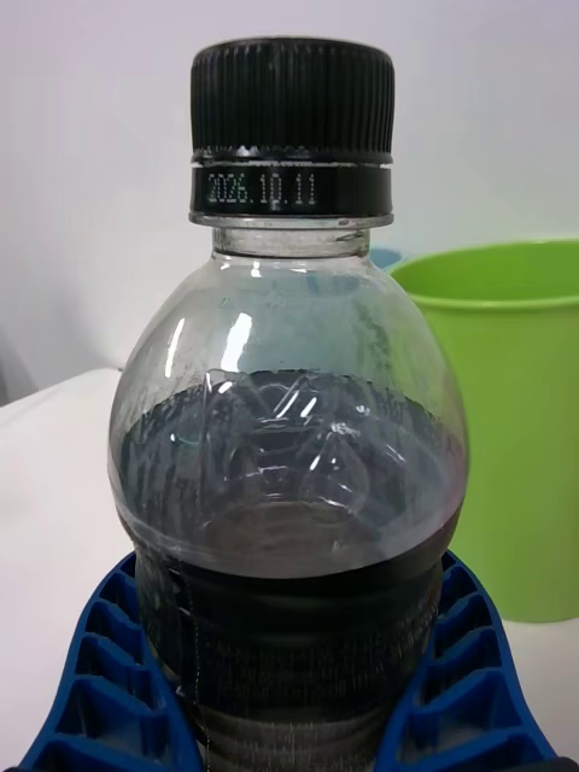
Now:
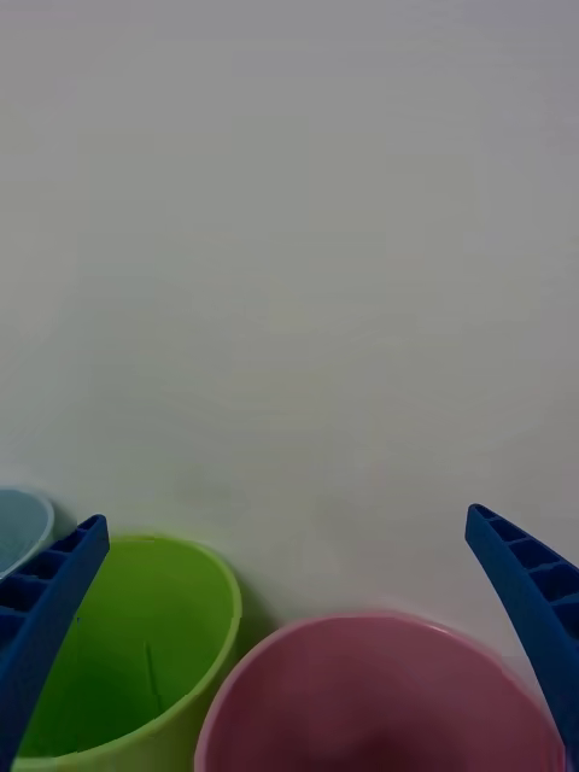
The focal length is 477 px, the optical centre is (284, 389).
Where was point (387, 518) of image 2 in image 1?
out of view
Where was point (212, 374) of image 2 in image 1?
out of view
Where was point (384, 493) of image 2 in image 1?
out of view
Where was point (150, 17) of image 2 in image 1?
out of view
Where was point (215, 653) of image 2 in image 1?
out of view
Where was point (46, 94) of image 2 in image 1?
out of view
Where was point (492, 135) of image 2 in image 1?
out of view
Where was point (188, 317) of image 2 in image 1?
out of view
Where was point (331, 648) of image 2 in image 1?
out of view
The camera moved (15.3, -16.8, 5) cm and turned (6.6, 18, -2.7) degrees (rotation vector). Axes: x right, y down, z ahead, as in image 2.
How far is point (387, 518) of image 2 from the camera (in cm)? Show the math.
Same point in image 1: out of view, so can't triangulate
Estimated depth: about 27.3 cm
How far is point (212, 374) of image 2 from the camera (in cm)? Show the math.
Same point in image 1: out of view, so can't triangulate
Estimated depth: about 29.8 cm
